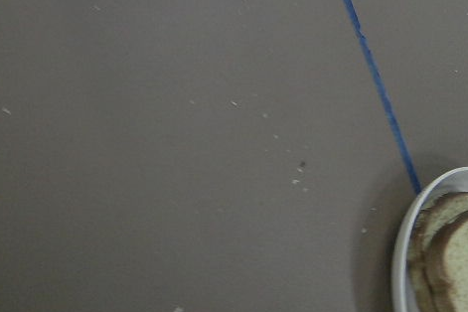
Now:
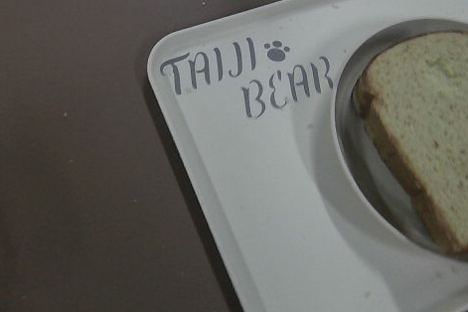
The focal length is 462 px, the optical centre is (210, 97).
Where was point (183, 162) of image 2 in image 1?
out of view
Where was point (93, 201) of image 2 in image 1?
out of view
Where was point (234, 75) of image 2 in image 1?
out of view
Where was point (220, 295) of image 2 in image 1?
out of view
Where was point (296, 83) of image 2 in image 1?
out of view
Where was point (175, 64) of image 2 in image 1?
out of view
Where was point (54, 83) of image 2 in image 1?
out of view
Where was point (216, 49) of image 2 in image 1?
out of view
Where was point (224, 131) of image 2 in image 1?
out of view
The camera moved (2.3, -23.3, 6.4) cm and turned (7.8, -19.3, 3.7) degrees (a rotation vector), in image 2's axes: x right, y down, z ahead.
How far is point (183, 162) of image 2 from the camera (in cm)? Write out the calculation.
In image 1: out of view, so can't triangulate
Estimated depth: about 33.3 cm
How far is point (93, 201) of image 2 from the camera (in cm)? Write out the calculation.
In image 1: out of view, so can't triangulate
Estimated depth: about 32.3 cm
